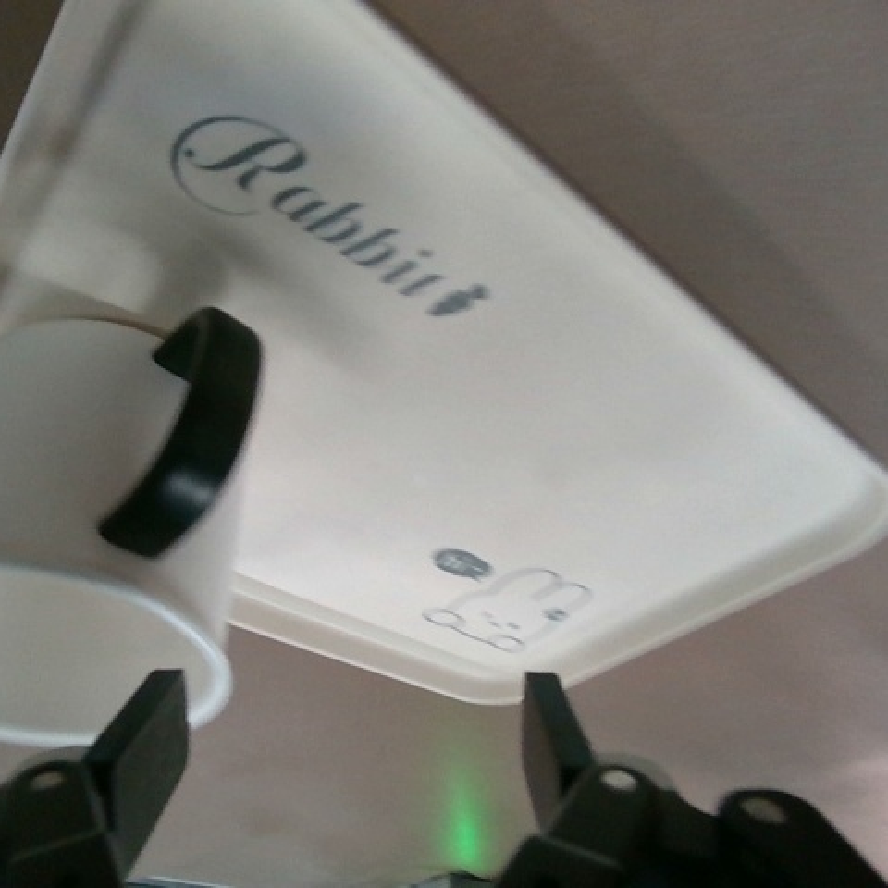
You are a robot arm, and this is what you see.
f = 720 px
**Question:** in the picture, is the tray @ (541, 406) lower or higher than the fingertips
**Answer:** In the picture, the tray @ (541, 406) appears higher than the fingertips.

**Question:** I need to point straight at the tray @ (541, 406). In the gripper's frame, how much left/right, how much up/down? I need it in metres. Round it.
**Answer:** Shift 0.06 metres right and 0.07 metres up.

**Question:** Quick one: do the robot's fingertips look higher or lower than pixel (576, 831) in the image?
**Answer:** The robot's fingertips are higher in the image.

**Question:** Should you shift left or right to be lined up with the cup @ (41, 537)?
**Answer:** Looks like left.

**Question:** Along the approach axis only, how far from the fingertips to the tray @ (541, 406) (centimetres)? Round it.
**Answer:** 7 centimetres in the pointing direction.

